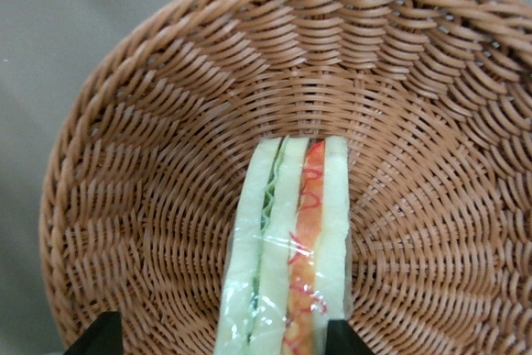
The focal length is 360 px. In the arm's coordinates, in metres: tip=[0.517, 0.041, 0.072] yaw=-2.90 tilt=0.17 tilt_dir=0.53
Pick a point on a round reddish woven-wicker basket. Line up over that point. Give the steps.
Round reddish woven-wicker basket: pixel (143, 162)
Going straight down, the gripper lands at: (228, 317)
Gap right in the image ≈ -0.063 m
Gap up in the image ≈ 0.065 m
Image right, in the arm's axes = (cos(yaw), sin(yaw)) = (cos(-2.90), sin(-2.90)) = (-0.971, -0.239)
Image up, in the arm's axes = (-sin(yaw), cos(yaw)) = (0.239, -0.971)
Move = gap right · image right + gap up · image up = -0.063 · (-0.971, -0.239) + 0.065 · (0.239, -0.971) = (0.077, -0.048) m
New position = tip + move = (0.517, 0.041) + (0.077, -0.048) = (0.594, -0.007) m
Distance to move = √(0.077² + (-0.048)²) = 0.091 m
Lined up to begin with (within 0.02 m)? 0.091 ≥ 0.02, so no
